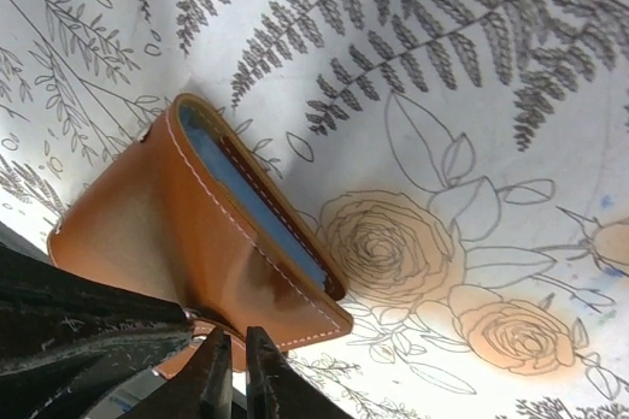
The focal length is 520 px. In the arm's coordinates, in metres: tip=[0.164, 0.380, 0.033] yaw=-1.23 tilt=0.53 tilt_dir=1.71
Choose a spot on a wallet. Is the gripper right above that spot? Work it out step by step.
Wallet: at (181, 230)
Spot straight below the gripper: (256, 312)
Offset right in the picture: about -0.024 m
Offset up in the picture: about 0.022 m
Picture right, in the arm's axes = (cos(yaw), sin(yaw)) = (cos(-1.23), sin(-1.23)) = (0.334, -0.942)
Picture up, in the arm's axes = (-sin(yaw), cos(yaw)) = (0.942, 0.334)
Move = offset right * picture right + offset up * picture up = -0.024 * (0.334, -0.942) + 0.022 * (0.942, 0.334) = (0.013, 0.030) m
New position = tip + move = (0.164, 0.380) + (0.013, 0.030) = (0.177, 0.410) m
Length of the move = sqrt(0.013^2 + 0.030^2) = 0.033 m
Lined up (within 0.02 m)? 0.033 >= 0.02, so no
